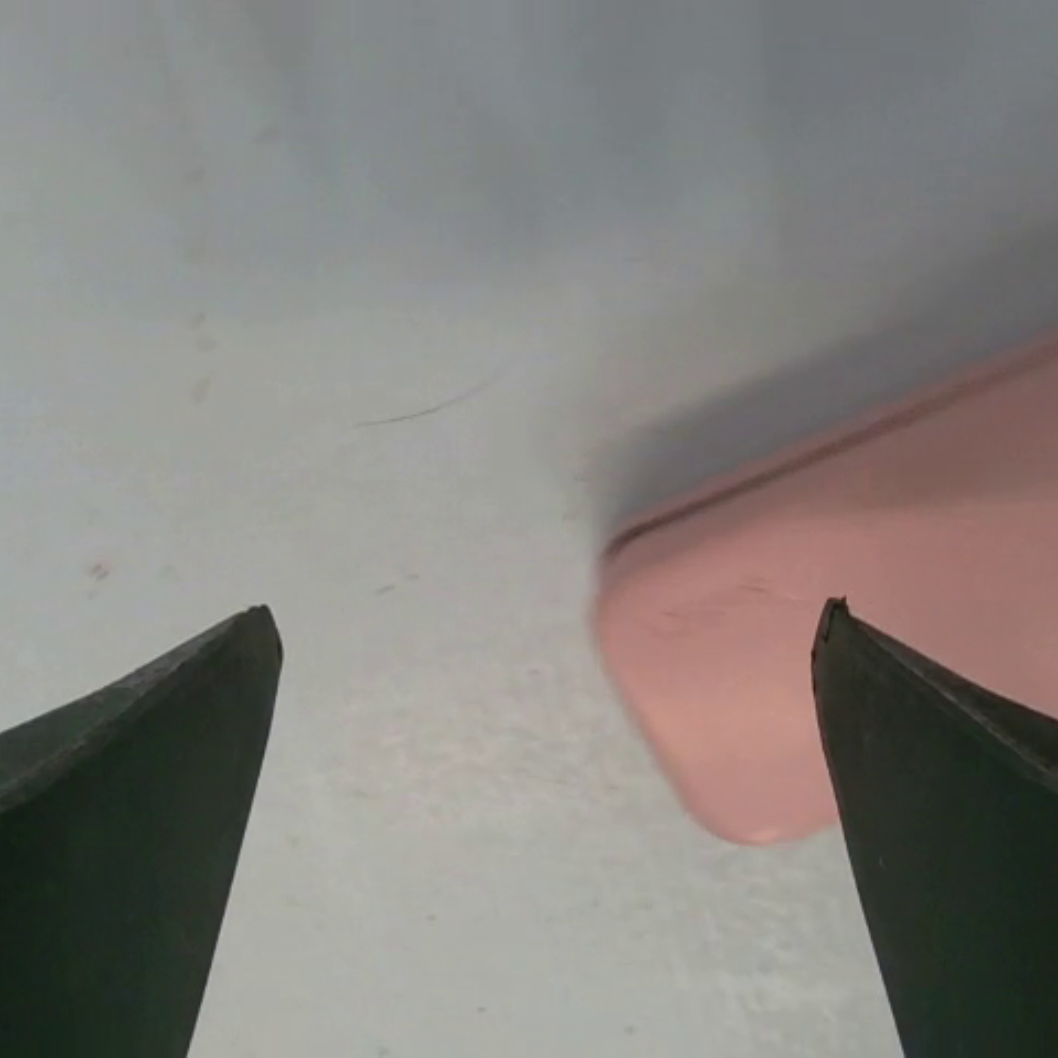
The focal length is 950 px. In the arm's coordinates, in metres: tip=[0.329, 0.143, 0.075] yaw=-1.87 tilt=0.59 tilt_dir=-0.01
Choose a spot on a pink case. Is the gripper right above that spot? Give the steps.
Pink case: pixel (1021, 490)
Going straight down, the gripper lands at: (599, 513)
Error right in the picture ~ 0.080 m
Error up in the picture ~ 0.016 m
Picture right, in the arm's axes = (cos(yaw), sin(yaw)) = (cos(-1.87), sin(-1.87)) = (-0.295, -0.956)
Picture up, in the arm's axes = (-sin(yaw), cos(yaw)) = (0.956, -0.295)
Move = error right * picture right + error up * picture up = 0.080 * (-0.295, -0.956) + 0.016 * (0.956, -0.295) = (-0.008, -0.081) m
Goal = tip + move = (0.329, 0.143) + (-0.008, -0.081) = (0.321, 0.062) m
Length of the move = sqrt((-0.008)**2 + (-0.081)**2) = 0.081 m
Lined up (within 0.02 m)? 0.081 >= 0.02, so no
